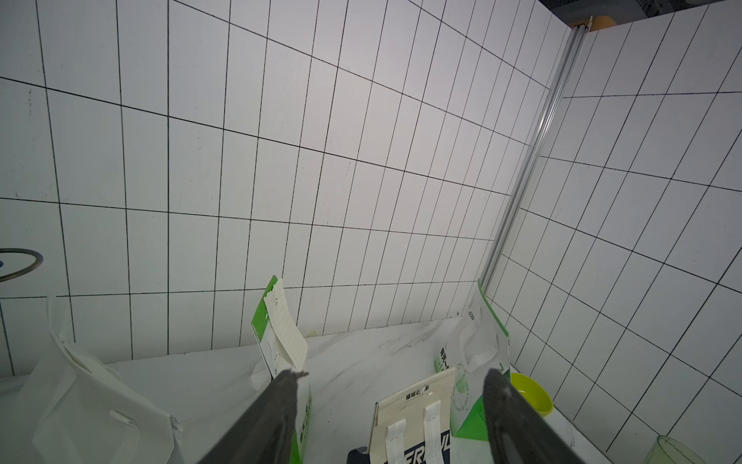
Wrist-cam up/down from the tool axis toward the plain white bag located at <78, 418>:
down
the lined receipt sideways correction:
left: 154 mm
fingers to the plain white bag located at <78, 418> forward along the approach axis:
86 mm
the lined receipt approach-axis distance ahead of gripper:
247 mm
